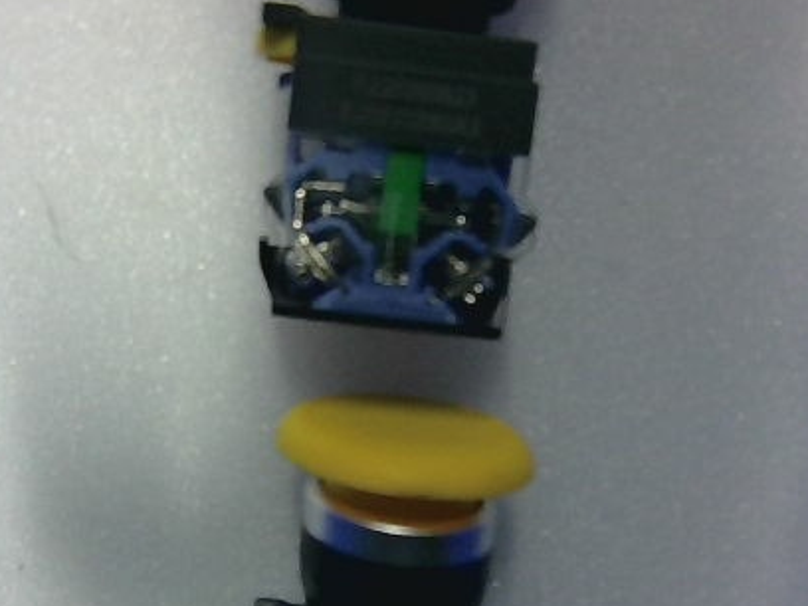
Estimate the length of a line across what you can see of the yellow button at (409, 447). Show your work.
Physical size ≈ 4.1 cm
Opposite edges: (278, 438), (533, 457)
Apparent size = sqrt((533 - 278)^2 + (457 - 438)^2) = 256 px
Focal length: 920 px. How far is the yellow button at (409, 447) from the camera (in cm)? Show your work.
Distance = focal length * physical size / apparent size = 920 * 4.1 / 256 = 14.7 cm
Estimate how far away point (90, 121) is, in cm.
16.4
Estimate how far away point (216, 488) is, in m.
0.174
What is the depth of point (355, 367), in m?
0.172
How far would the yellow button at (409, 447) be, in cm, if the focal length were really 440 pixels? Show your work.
Distance = focal length * physical size / apparent size = 440 * 4.1 / 256 = 7.0 cm
